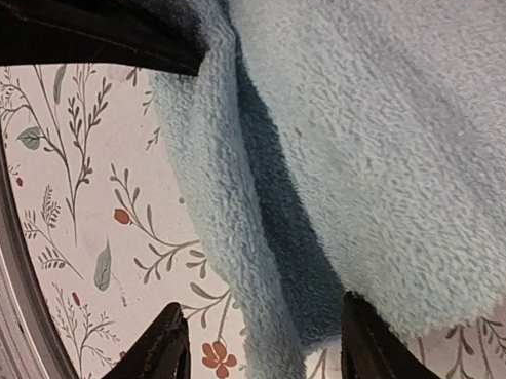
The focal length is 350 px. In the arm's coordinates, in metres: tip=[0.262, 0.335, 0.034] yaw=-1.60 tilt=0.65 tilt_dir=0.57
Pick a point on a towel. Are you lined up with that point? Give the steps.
Towel: pixel (376, 135)
Where the gripper would land if it went straight down: (271, 311)
Offset right in the picture ≈ 0.030 m
Offset up in the picture ≈ 0.052 m
Picture right, in the arm's axes = (cos(yaw), sin(yaw)) = (cos(-1.60), sin(-1.60)) = (-0.029, -1.000)
Picture up, in the arm's axes = (-sin(yaw), cos(yaw)) = (1.000, -0.029)
Move = offset right * picture right + offset up * picture up = 0.030 * (-0.029, -1.000) + 0.052 * (1.000, -0.029) = (0.051, -0.032) m
Goal = tip + move = (0.262, 0.335) + (0.051, -0.032) = (0.313, 0.303) m
Length of the move = sqrt(0.051^2 + (-0.032)^2) = 0.060 m
Lined up (within 0.02 m)? 0.060 >= 0.02, so no
